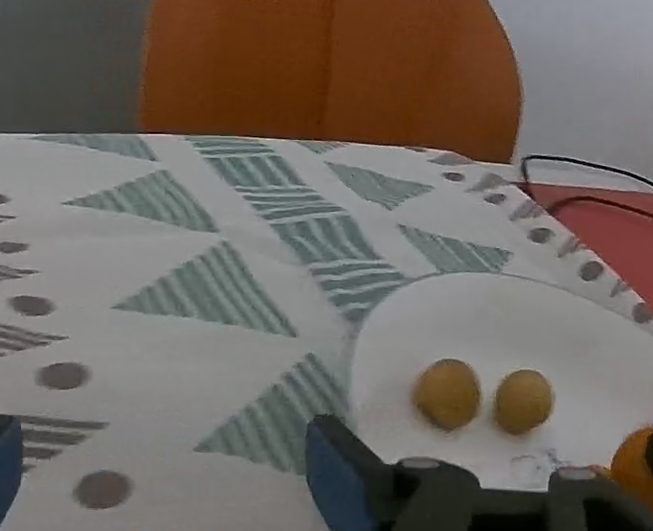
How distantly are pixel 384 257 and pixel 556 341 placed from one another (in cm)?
10.9

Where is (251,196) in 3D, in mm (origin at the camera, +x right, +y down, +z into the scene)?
(-43, -40, 406)

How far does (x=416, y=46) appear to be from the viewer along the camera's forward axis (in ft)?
2.616

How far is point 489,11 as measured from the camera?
80.7 cm

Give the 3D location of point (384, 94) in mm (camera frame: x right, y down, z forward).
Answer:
(70, -193, 800)

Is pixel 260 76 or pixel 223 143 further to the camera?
pixel 260 76

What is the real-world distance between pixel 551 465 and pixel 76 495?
7.51 inches

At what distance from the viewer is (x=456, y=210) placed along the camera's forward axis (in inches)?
18.60

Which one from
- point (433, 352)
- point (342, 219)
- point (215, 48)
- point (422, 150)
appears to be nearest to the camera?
point (433, 352)

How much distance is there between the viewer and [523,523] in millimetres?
94

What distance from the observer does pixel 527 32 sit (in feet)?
3.674

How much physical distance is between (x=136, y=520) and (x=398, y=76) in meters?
0.676

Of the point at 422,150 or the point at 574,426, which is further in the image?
the point at 422,150

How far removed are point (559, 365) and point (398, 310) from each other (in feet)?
0.302

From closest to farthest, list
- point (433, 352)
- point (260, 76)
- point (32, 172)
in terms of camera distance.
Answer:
point (433, 352) < point (32, 172) < point (260, 76)

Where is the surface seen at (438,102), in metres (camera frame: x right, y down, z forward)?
(0.135, -0.187, 0.813)

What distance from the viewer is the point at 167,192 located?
0.382 metres

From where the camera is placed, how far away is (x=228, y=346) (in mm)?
289

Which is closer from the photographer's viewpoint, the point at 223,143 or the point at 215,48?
the point at 223,143

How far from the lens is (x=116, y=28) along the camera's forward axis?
5.036ft

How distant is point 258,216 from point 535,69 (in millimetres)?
879

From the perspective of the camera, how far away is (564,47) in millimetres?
1056

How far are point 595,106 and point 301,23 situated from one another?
1.743 feet
